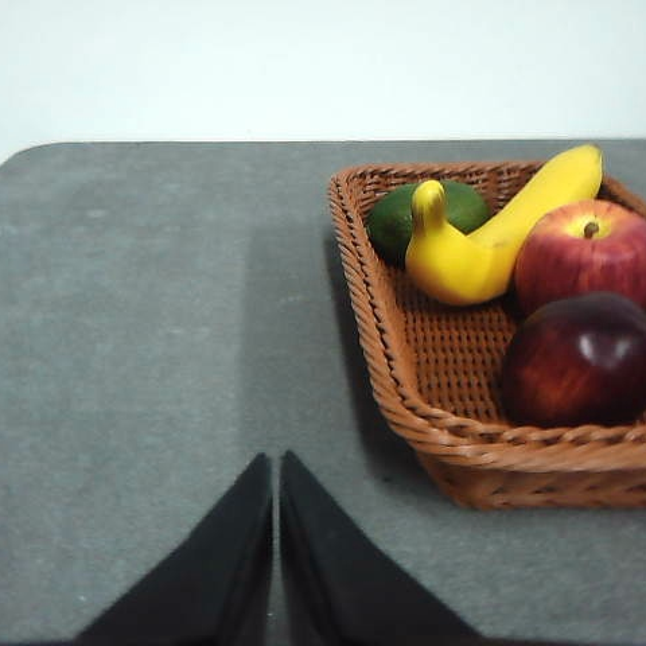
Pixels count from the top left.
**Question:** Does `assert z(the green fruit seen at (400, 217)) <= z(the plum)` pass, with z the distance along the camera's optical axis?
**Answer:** no

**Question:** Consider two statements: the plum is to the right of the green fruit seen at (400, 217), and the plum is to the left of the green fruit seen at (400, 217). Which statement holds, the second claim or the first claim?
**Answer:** the first claim

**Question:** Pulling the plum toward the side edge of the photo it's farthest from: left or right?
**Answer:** left

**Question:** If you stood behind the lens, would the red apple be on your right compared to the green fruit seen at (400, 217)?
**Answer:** yes

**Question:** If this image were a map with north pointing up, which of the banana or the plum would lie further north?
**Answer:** the banana

